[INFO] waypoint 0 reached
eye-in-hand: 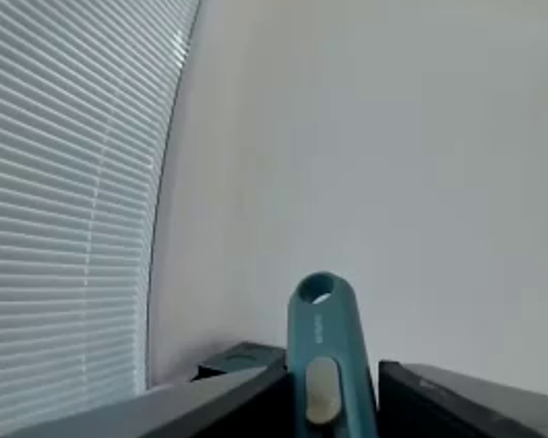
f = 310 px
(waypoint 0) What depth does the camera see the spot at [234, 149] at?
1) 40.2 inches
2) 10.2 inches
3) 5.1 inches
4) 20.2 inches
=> 1)
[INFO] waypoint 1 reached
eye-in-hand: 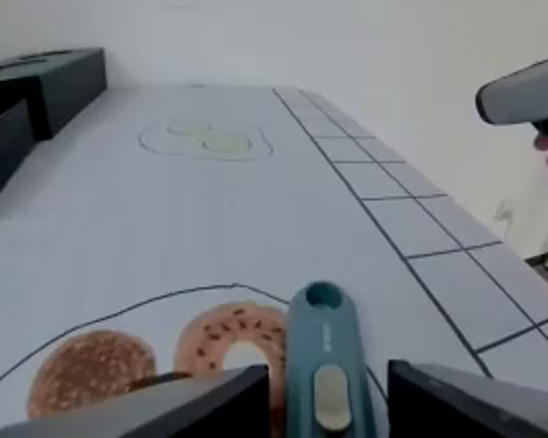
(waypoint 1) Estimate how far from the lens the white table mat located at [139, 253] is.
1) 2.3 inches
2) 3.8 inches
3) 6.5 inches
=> 3)
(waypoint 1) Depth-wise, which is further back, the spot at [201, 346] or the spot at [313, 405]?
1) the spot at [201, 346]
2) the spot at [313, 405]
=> 1)
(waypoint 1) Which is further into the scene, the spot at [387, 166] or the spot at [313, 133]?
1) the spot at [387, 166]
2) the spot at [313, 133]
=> 2)
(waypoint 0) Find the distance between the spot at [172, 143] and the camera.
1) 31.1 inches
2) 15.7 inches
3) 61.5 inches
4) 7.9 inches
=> 1)
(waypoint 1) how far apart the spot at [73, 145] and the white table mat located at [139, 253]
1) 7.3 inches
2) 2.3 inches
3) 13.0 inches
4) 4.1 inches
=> 1)
